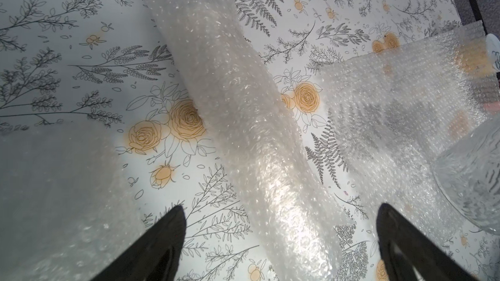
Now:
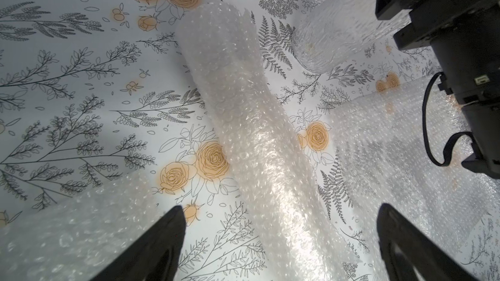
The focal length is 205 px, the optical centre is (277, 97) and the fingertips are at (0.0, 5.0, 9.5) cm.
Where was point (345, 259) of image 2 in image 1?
[339, 222]
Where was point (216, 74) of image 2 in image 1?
[178, 15]
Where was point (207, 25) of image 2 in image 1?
out of view
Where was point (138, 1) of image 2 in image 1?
out of view
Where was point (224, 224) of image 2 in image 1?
[203, 186]
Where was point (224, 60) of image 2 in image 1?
out of view
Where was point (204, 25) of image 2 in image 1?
out of view
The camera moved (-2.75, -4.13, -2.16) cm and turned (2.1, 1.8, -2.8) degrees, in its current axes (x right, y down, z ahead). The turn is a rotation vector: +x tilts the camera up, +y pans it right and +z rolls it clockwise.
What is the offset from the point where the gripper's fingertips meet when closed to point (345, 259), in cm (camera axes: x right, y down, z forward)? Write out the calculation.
In image 1: (339, 222)
Lens distortion: small, but non-square pixels can throw off triangulation
Depth by eye ≈ 23.0 cm
Right of the camera ≈ 7.6 cm
Down from the camera ≈ 17.0 cm
Offset = (right, down, depth) − fingertips = (7.6, 17.0, 23.0) − (0.0, 5.0, 9.5) = (7.6, 12.0, 13.5) cm
Is that point where the fingertips would close? no
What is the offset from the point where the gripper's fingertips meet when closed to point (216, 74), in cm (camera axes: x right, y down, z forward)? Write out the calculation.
In image 1: (178, 15)
Lens distortion: small
With the camera's turn undone = (178, 15) rotated by (-2.1, -1.8, 2.8) degrees = (175, 18)
Shift in y = 18 − 74 = -56 px
Pixels from centre = 18 − 97 = -79 px
Depth = (focal length × move down − pixels from centre × move ahead) ÷ shift = (205 × (-4.13) − (-79) × (-2.16)) ÷ (-56) = (-846.65 − 170.64) ÷ (-56) = -1017.29 ÷ (-56) = 18.2 cm
Right of the camera ≈ -5.5 cm
Down from the camera ≈ -1.9 cm
Offset = (right, down, depth) − fingertips = (-5.5, -1.9, 18.2) − (0.0, 5.0, 9.5) = (-5.5, -6.9, 8.7) cm
Is that point where the fingertips would close? no
